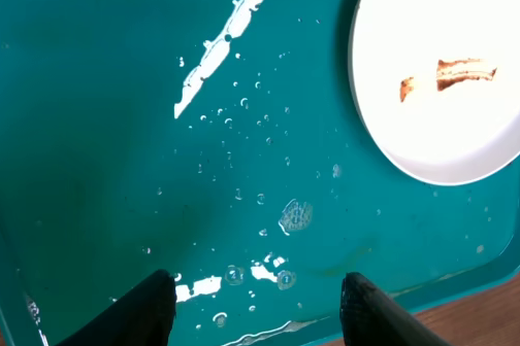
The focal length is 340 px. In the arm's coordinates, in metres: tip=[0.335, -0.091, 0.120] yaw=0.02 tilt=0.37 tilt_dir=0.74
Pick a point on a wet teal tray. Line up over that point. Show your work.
Wet teal tray: at (247, 195)
Where the gripper would land: (202, 179)
Error right in the picture ≈ 0.030 m
Error up in the picture ≈ -0.013 m
Picture right, in the arm's axes = (cos(yaw), sin(yaw)) = (cos(0.02), sin(0.02)) = (1.000, 0.020)
Picture up, in the arm's axes = (-sin(yaw), cos(yaw)) = (-0.020, 1.000)
Move = error right · picture right + error up · picture up = 0.030 · (1.000, 0.020) + (-0.013) · (-0.020, 1.000) = (0.030, -0.012) m
Goal = tip + move = (0.335, -0.091) + (0.030, -0.012) = (0.365, -0.103) m
Length of the move = √(0.030² + (-0.012)²) = 0.032 m
Lined up already (within 0.02 m)? 0.032 ≥ 0.02, so no
